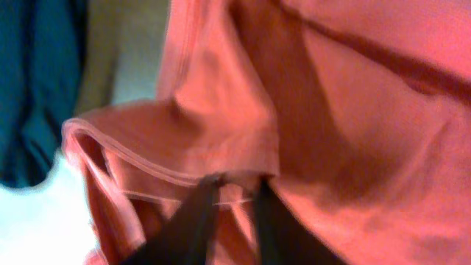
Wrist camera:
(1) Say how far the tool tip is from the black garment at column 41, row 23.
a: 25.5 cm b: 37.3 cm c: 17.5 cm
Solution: c
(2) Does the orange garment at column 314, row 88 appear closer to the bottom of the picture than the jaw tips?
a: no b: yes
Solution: a
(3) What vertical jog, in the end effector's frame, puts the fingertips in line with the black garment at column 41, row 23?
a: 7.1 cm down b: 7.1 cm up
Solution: b
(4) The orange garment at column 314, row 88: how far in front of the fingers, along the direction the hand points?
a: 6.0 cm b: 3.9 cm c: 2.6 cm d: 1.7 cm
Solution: b
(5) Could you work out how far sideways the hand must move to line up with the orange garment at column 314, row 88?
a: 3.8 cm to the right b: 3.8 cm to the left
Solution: a
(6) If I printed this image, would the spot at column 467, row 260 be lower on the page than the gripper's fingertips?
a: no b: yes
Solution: b
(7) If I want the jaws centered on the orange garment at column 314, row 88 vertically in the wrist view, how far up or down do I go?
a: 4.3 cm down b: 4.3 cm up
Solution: b
